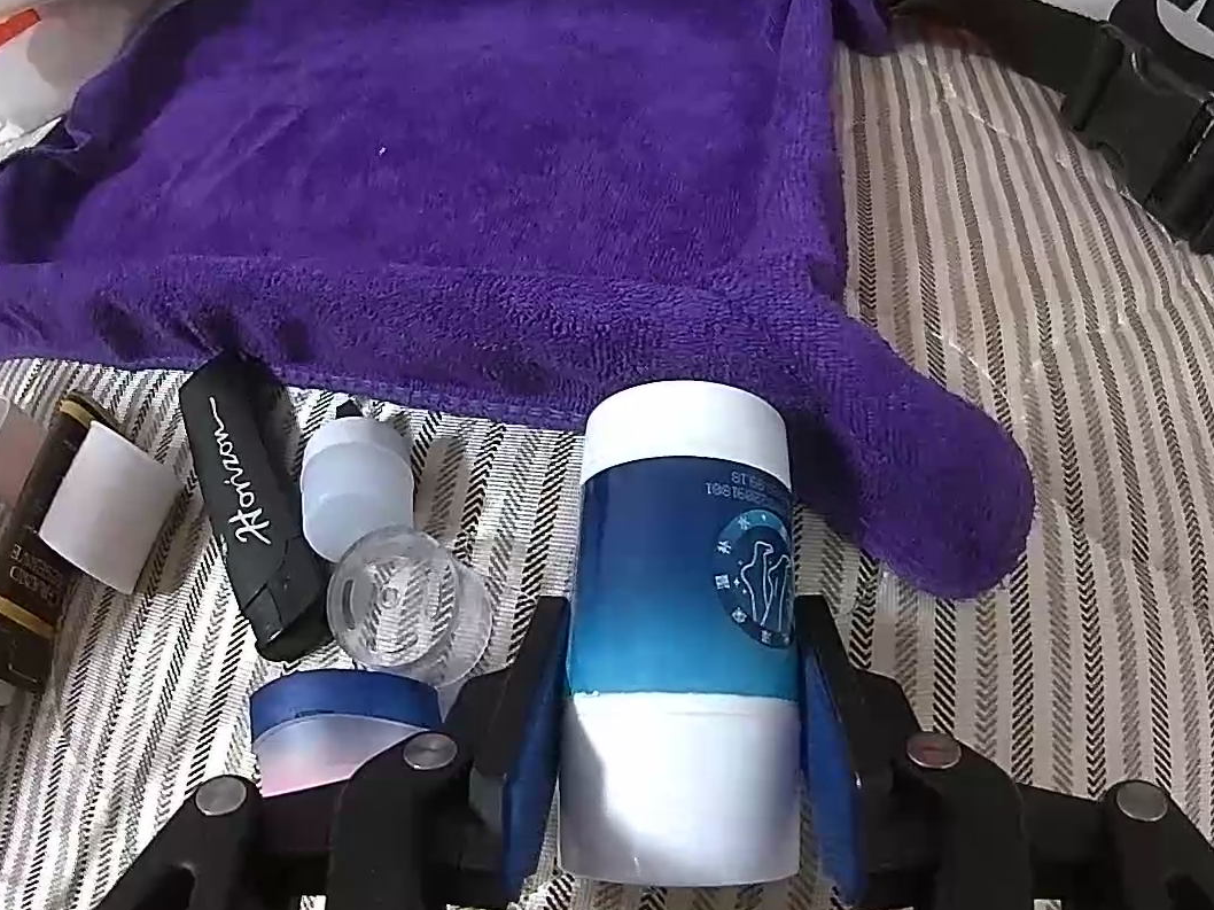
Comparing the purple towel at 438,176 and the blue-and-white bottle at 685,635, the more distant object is the purple towel.
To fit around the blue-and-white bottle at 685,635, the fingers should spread 3.2 cm.
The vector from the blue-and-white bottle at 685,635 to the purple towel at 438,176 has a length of 16.2 cm.
